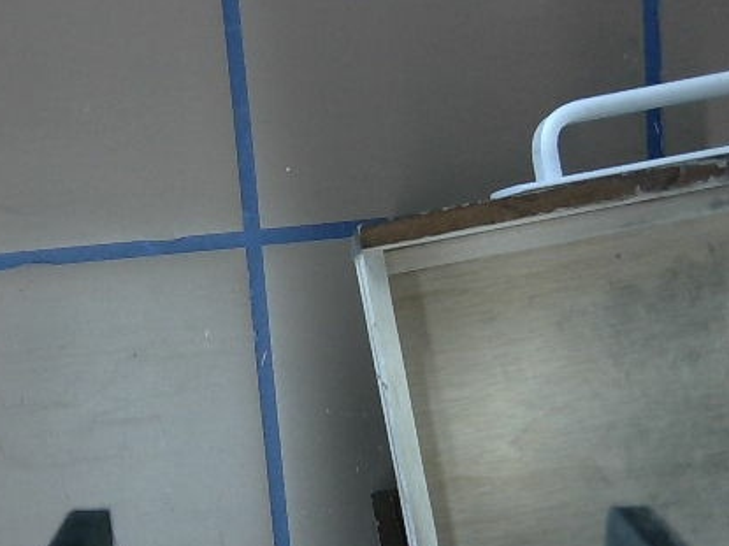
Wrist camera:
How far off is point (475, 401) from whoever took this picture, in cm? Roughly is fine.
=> 38 cm.
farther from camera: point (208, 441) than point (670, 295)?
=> Yes.
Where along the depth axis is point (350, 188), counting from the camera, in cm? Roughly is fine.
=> 49 cm.
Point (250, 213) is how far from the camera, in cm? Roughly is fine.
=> 49 cm.
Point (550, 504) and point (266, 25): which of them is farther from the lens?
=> Point (266, 25).
